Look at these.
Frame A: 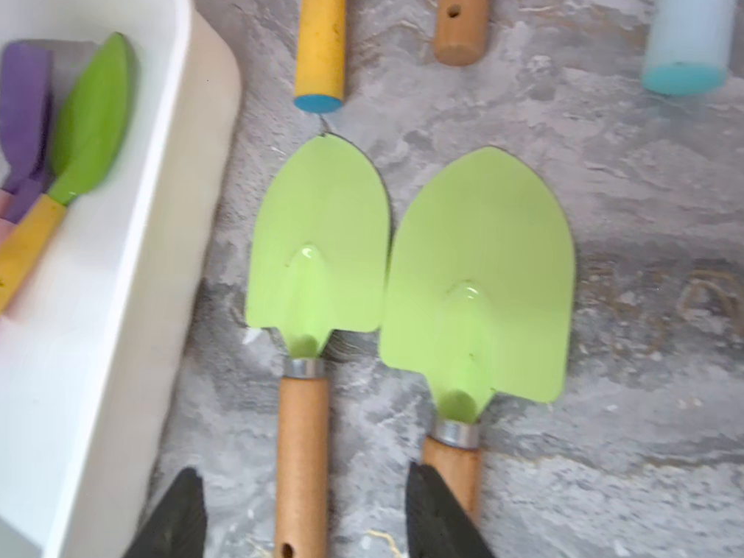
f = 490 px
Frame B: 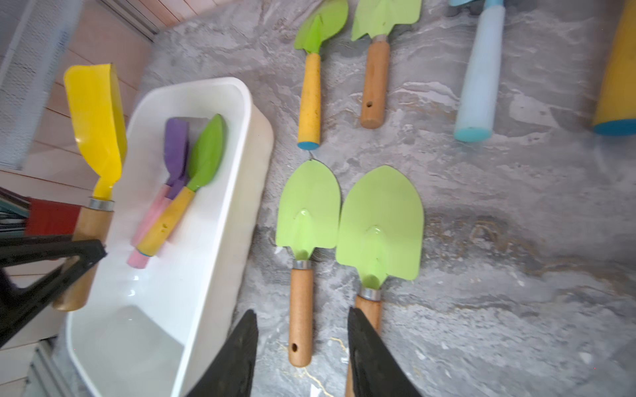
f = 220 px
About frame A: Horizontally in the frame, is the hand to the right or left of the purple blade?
right

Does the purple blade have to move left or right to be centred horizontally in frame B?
right

